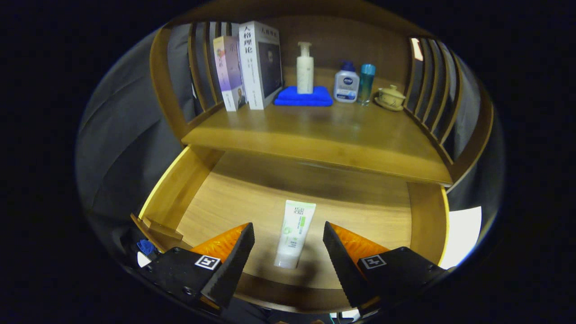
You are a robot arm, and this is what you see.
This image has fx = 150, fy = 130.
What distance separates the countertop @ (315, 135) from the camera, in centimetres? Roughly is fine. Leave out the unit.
23
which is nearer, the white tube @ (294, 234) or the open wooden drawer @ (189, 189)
white tube
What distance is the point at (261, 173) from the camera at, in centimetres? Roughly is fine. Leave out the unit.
33
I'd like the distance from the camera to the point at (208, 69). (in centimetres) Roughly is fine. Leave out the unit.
23
